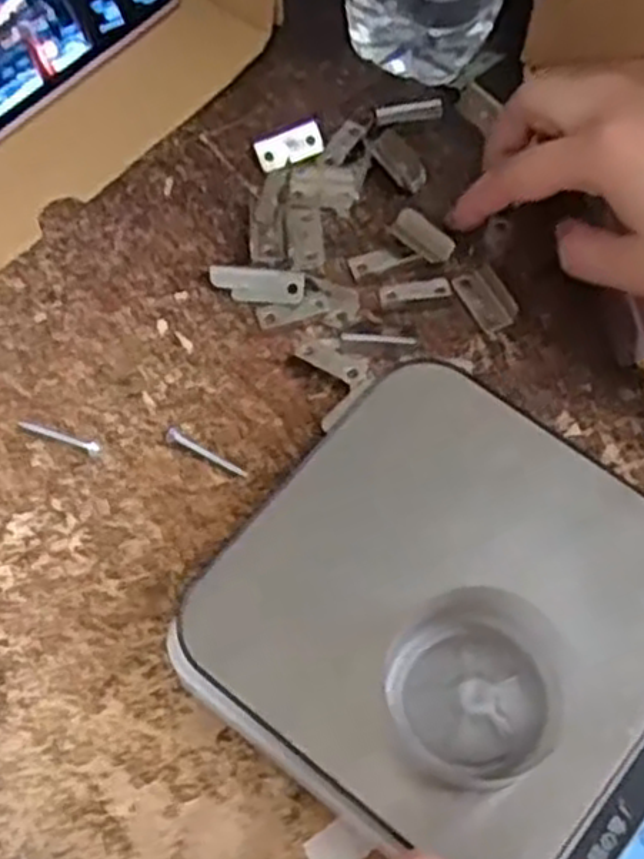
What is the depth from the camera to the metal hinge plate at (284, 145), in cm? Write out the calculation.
Edge pixels: (257, 159), (321, 134)
Physical span parallel to the image plane ≈ 3.0 cm
Span in the image = sqrt((321 - 257)^2 + (159 - 134)^2) = 69 px
Focal length ≈ 960 px
Distance = focal length * physical span / span in the image = 960 * 3.0 / 69 = 41.7 cm
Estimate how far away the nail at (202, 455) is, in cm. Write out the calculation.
Edge pixels: (166, 432), (245, 479)
Physical span parallel to the image plane ≈ 3.5 cm
Span in the image = sqrt((245 - 166)^2 + (479 - 432)^2) = 92 px
Distance = focal length * physical span / span in the image = 960 * 3.5 / 92 = 36.5 cm
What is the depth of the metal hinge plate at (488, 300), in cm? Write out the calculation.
Edge pixels: (467, 271), (506, 329)
Physical span parallel to the image plane ≈ 2.8 cm
Span in the image = sqrt((506 - 467)^2 + (329 - 271)^2) = 70 px
Distance = focal length * physical span / span in the image = 960 * 2.8 / 70 = 38.4 cm
